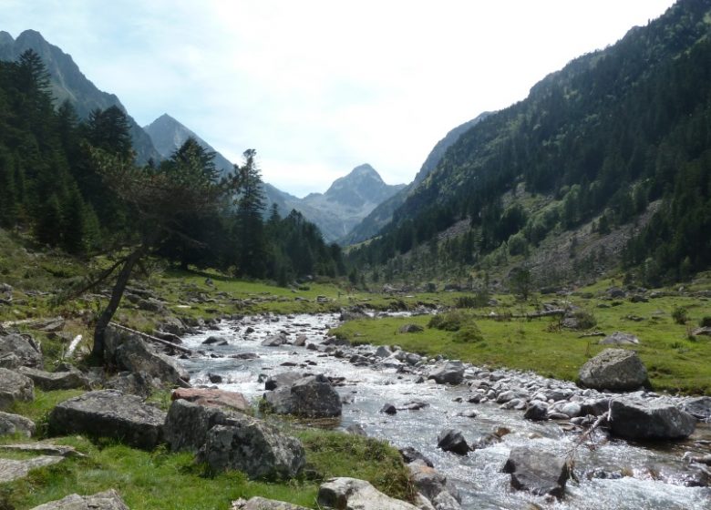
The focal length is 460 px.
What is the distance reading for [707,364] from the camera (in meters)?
26.2

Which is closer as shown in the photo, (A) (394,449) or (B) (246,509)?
(B) (246,509)

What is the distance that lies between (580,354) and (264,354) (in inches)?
916

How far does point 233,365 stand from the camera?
31672mm

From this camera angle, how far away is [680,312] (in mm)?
44250

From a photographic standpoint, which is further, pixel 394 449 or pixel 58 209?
pixel 58 209

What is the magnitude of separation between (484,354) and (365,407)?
14154mm

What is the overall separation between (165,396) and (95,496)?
1193 centimetres

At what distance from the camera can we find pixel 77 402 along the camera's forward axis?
41.1ft

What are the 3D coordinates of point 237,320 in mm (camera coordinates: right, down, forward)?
(-15037, 8302, 58594)

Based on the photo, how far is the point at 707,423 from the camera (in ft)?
63.6

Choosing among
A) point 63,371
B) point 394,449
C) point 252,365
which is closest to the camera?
point 394,449

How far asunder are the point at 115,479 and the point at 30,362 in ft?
43.1

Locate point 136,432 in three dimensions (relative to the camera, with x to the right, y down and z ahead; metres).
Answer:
(-5.89, 4.76, 12.36)

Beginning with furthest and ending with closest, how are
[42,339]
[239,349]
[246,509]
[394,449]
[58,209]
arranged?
1. [58,209]
2. [239,349]
3. [42,339]
4. [394,449]
5. [246,509]

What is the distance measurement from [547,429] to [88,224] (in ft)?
222

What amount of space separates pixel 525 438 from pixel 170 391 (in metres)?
15.4

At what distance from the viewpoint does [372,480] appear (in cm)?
1175

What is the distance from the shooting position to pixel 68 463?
971cm

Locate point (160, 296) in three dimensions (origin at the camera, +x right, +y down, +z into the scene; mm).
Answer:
(-24619, 5247, 58188)

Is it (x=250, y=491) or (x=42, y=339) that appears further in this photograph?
(x=42, y=339)

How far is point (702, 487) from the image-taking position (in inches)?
540

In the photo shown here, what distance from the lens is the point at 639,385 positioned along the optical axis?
2442cm
